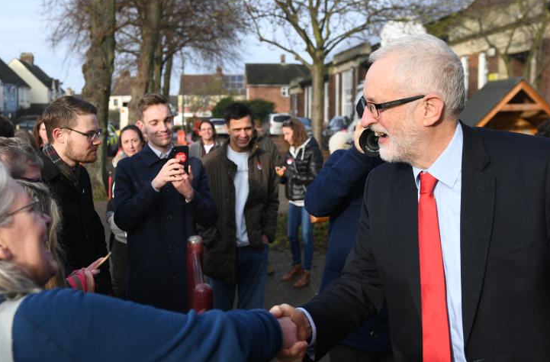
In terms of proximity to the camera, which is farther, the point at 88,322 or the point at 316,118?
the point at 316,118

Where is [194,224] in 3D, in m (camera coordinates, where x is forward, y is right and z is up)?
(4.38, -0.60, -0.32)

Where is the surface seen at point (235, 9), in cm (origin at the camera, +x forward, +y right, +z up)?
(1856, -124, 530)

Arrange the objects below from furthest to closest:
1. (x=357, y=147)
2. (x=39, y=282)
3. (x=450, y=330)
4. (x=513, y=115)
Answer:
(x=513, y=115) > (x=357, y=147) > (x=450, y=330) > (x=39, y=282)

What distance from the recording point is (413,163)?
250 centimetres

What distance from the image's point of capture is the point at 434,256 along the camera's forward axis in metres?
2.28

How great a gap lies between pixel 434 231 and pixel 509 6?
18.0 metres

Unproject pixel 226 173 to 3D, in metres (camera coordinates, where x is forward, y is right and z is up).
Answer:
(5.51, -0.45, 0.07)

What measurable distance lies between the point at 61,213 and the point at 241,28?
1822 cm

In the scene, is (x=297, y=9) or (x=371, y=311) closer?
(x=371, y=311)

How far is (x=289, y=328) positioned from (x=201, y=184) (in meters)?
2.51

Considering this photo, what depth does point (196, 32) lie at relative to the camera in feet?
75.6

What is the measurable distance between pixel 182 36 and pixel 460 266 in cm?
2399

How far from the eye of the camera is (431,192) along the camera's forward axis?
2367 mm

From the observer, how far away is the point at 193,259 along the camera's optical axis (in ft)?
9.05

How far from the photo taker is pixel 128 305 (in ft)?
4.68

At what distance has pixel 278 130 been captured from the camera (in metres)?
41.0

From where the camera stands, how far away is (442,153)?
7.94 feet

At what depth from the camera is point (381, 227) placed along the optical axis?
251 centimetres

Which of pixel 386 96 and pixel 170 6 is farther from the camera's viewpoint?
pixel 170 6

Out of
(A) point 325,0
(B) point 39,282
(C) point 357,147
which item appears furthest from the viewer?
(A) point 325,0

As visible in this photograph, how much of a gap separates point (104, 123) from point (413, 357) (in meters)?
12.9

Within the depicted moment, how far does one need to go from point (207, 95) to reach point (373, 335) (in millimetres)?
67377
